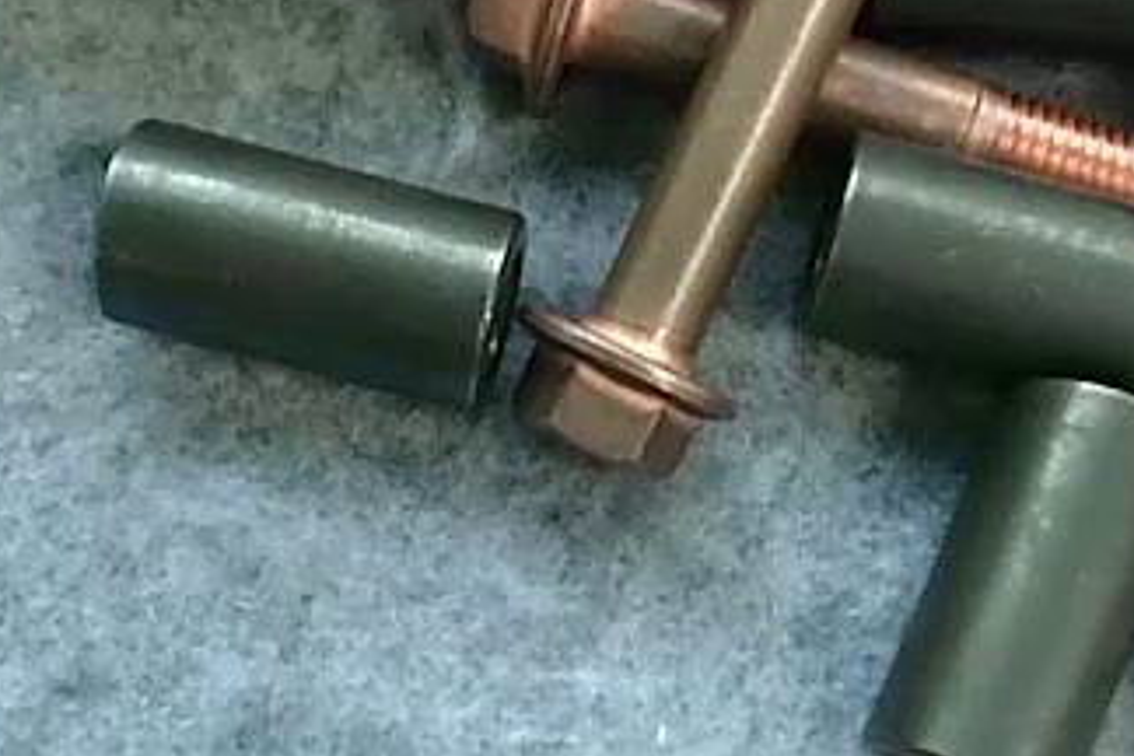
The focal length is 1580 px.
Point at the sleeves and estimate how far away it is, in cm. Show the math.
Pixel: (309, 264)
Edge pixels: (277, 362), (328, 166)
Size in pixels = √((328 - 277)² + (362 - 166)²) = 203 px
True size ≈ 1.7 cm
Distance from the camera = focal length · true size / size in pixels = 1580 · 1.7 / 203 = 13.2 cm
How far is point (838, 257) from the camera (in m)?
0.129
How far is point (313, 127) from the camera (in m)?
0.145
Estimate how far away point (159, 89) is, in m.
0.145
